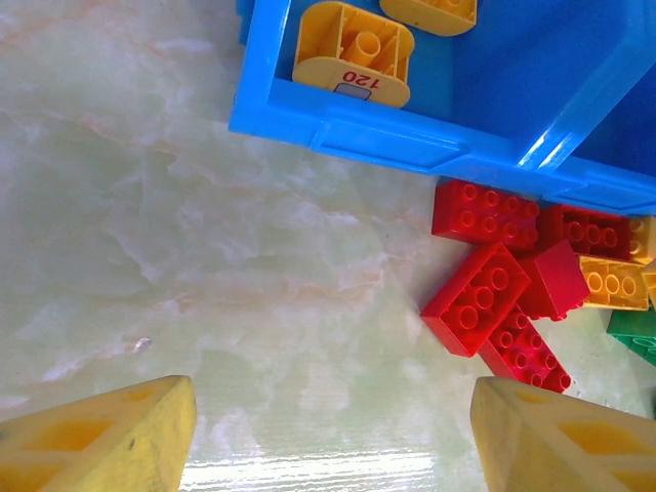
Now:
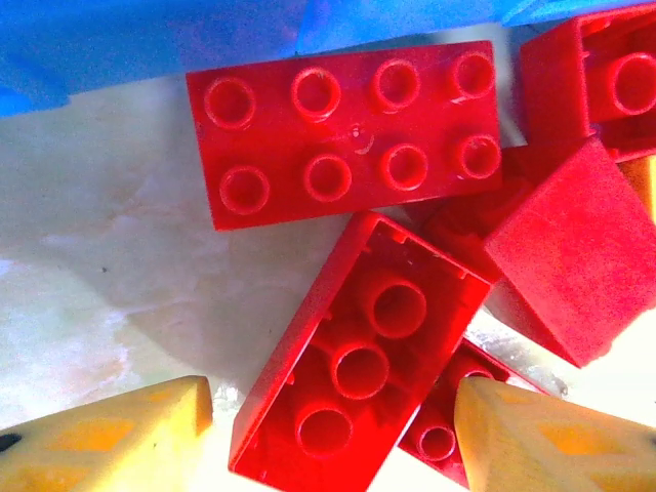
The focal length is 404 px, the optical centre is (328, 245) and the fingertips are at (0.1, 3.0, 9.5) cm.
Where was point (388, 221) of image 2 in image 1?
[504, 245]
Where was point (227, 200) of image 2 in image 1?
[462, 219]
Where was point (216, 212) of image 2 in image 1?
[456, 222]
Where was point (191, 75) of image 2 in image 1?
[459, 180]
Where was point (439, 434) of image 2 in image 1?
[506, 336]
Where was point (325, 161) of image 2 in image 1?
[490, 219]
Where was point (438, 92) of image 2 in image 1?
[522, 211]
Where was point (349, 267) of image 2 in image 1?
[489, 256]
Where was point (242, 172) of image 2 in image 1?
[468, 212]
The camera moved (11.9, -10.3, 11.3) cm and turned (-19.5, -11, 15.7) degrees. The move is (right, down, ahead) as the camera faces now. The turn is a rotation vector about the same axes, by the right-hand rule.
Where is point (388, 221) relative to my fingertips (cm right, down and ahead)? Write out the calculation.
Same point in image 1: (504, 245)
Lens distortion: small
Without the rotation = (504, 245) rotated by (19.5, 11, -15.7) degrees = (598, 22)
Parallax in x = 598 - 388 = 210 px
Pixels from centre = 598 - 328 = 270 px
Depth = (focal length · move right - pixels from centre · move ahead) / parallax = (404 · 11.9 - 270 · 11.3) / 210 = (4807.6 - 3051) / 210 = 1756.6 / 210 = 8.4 cm
Right of the camera = (x - centre x) · depth / focal length = (388 - 328) · 8.4 / 404 = 1.2 cm
Down from the camera = (y - centre y) · depth / focal length = (221 - 245) · 8.4 / 404 = -0.5 cm
From the fingertips = (right, down, depth) - fingertips = (1.2, -0.5, 8.4) - (0.1, 3.0, 9.5) = (1.1, -3.5, -1.1) cm
Between the fingers? no
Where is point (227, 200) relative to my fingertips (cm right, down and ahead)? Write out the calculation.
Same point in image 1: (462, 219)
Lens distortion: small
Without the rotation = (462, 219) rotated by (19.5, 11, -15.7) degrees = (539, 7)
Parallax in x = 539 - 227 = 312 px
Pixels from centre = 539 - 328 = 211 px
Depth = (focal length · move right - pixels from centre · move ahead) / parallax = (404 · 11.9 - 211 · 11.3) / 312 = (4807.6 - 2384.3) / 312 = 2423.3 / 312 = 7.8 cm
Right of the camera = (x - centre x) · depth / focal length = (227 - 328) · 7.8 / 404 = -1.9 cm
Down from the camera = (y - centre y) · depth / focal length = (200 - 245) · 7.8 / 404 = -0.9 cm
From the fingertips = (right, down, depth) - fingertips = (-1.9, -0.9, 7.8) - (0.1, 3.0, 9.5) = (-2.0, -3.9, -1.7) cm
Between the fingers? no
